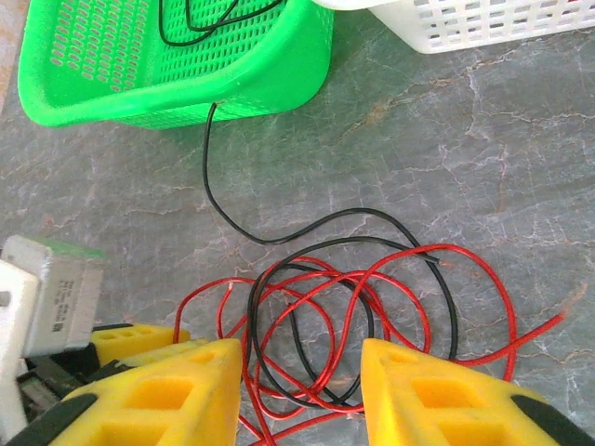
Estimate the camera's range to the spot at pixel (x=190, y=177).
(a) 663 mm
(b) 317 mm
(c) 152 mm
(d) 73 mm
(b) 317 mm
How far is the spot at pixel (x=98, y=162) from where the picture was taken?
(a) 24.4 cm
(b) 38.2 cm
(b) 38.2 cm
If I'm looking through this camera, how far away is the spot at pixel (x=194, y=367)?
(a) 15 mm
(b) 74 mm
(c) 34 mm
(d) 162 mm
(b) 74 mm
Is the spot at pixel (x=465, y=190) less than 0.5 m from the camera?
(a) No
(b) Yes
(b) Yes
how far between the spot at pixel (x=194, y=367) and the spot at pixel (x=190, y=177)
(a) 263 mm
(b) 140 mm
(a) 263 mm
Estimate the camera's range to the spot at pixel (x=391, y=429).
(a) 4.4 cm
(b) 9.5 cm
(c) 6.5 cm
(c) 6.5 cm
